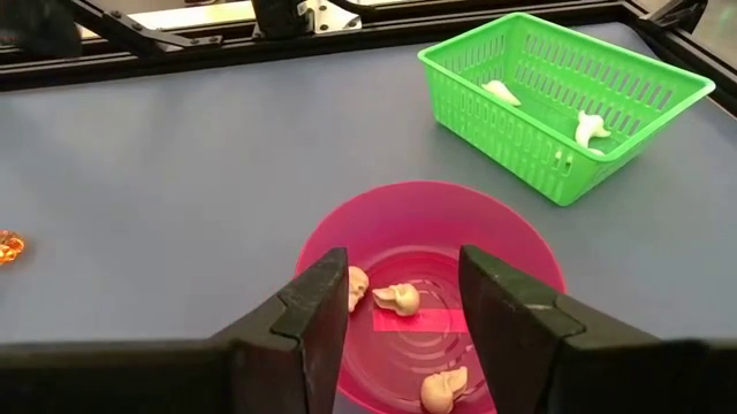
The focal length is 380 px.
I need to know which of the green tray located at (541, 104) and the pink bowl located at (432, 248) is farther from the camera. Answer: green tray
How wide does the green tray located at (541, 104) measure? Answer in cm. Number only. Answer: 14.6
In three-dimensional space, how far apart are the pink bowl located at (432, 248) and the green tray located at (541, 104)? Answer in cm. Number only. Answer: 18.2
